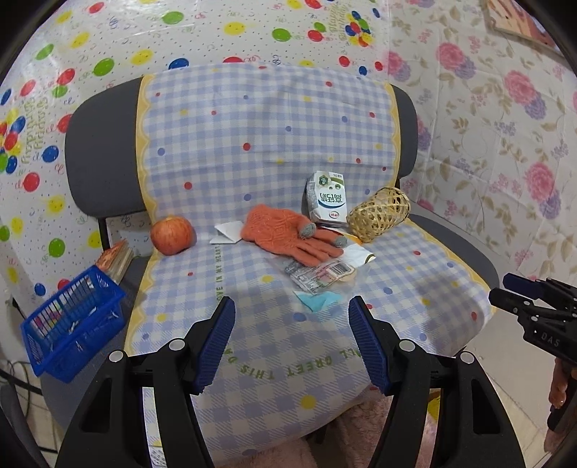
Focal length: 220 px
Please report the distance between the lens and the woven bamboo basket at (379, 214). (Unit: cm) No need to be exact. 38 centimeters
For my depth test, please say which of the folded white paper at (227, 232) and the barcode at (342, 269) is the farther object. the folded white paper
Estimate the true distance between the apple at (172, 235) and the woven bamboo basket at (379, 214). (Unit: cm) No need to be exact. 37 centimeters
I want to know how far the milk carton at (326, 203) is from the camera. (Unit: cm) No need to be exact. 42 centimeters
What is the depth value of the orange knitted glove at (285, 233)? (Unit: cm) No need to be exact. 35 centimeters
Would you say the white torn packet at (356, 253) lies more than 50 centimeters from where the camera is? no
